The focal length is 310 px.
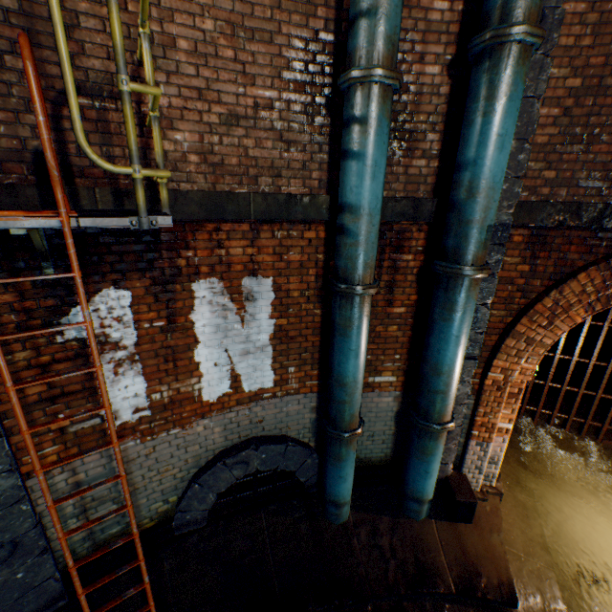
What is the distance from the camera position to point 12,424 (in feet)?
9.46

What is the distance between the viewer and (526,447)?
683cm

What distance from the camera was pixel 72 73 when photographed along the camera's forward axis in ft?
5.37

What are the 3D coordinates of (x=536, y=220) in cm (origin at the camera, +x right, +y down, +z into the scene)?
(279, -103, 369)

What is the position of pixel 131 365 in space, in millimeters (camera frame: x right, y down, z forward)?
(-1918, 657, 3363)

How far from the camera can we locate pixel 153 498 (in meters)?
4.00

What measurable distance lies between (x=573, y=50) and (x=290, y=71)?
118 inches

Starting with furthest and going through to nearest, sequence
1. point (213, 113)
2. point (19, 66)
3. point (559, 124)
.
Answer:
1. point (559, 124)
2. point (213, 113)
3. point (19, 66)

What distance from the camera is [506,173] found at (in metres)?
3.47

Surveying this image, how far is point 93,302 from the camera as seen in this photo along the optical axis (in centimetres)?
299

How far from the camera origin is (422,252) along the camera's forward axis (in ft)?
13.1

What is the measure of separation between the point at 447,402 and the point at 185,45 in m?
4.82

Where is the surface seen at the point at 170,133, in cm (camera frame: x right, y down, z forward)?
(-128, -163, 289)

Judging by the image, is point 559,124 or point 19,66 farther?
point 559,124

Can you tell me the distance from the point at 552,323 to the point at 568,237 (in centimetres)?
110

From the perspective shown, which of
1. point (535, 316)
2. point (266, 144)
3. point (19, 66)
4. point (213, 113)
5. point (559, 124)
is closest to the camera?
point (19, 66)

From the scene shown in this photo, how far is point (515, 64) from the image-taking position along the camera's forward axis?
9.16ft

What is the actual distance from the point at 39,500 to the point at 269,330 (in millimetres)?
2981

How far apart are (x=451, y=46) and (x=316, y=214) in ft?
7.34

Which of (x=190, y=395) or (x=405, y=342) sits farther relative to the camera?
(x=405, y=342)

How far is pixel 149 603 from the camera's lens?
2.83 metres

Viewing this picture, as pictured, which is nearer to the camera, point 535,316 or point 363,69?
point 363,69

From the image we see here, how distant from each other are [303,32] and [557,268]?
13.2ft
